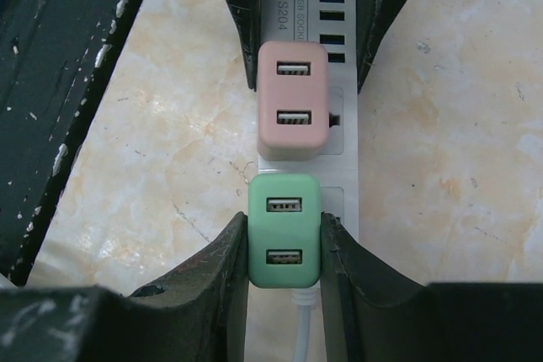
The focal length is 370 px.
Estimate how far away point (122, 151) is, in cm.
20.7
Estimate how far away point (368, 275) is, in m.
0.084
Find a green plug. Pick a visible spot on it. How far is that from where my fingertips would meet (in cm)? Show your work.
Where the fingertips would meet: at (289, 222), depth: about 14.9 cm
Green plug: at (284, 194), depth: about 12.6 cm
Ahead = object depth - fingertip depth = 12.6 - 14.9 = -2.3 cm
Right of the fingertips: about -0.1 cm
Down from the fingertips: about -1.3 cm
Straight-line distance = sqrt(ahead^2 + right^2 + down^2) = sqrt((-2.3)^2 + (-0.1)^2 + (-1.3)^2) = 2.6 cm
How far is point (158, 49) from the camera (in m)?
0.210
